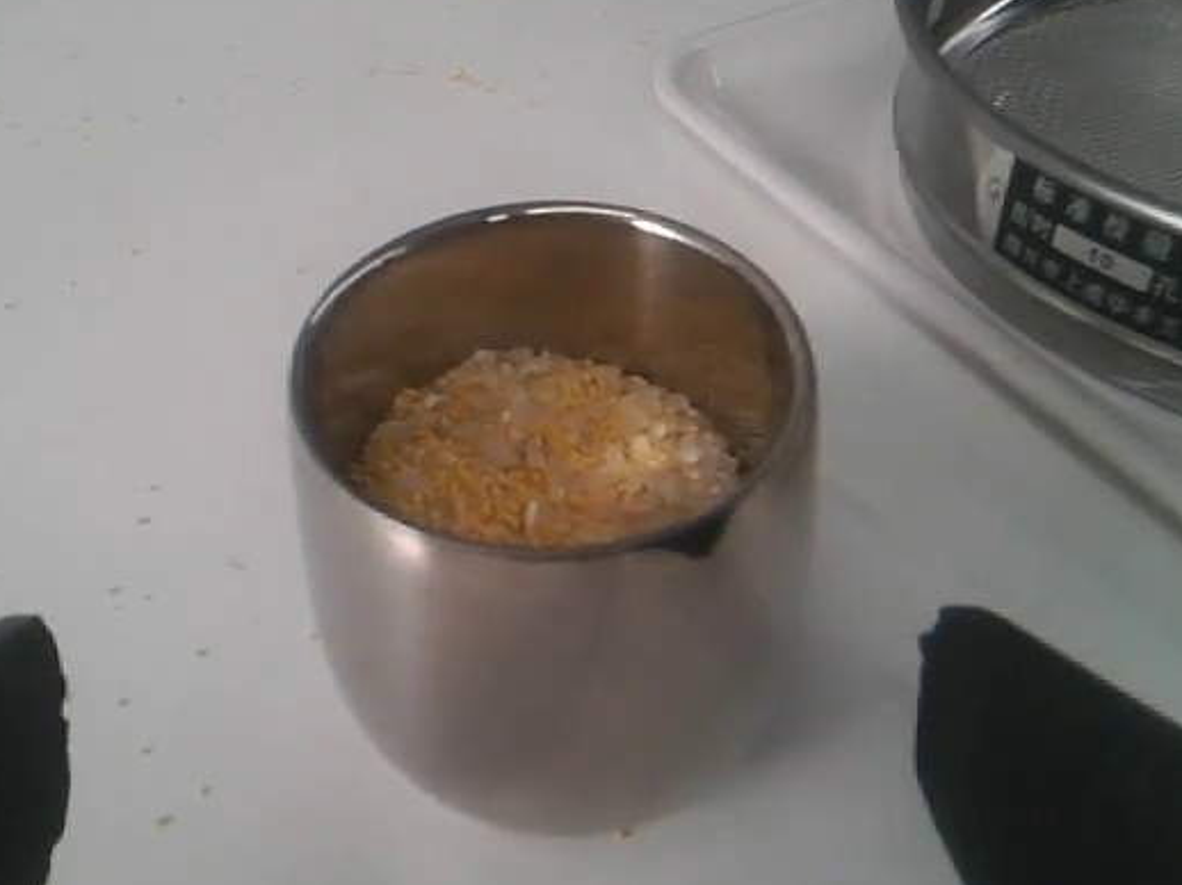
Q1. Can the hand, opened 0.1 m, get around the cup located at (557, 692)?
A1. yes

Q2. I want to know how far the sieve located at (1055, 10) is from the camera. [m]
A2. The sieve located at (1055, 10) has a depth from the camera of 0.334 m.

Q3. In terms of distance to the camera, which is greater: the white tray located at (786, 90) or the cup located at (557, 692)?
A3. Between the white tray located at (786, 90) and the cup located at (557, 692), the greater distance from the camera belongs to the white tray.

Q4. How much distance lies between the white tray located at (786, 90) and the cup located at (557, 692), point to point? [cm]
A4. The distance from the white tray located at (786, 90) to the cup located at (557, 692) is 23.8 cm.

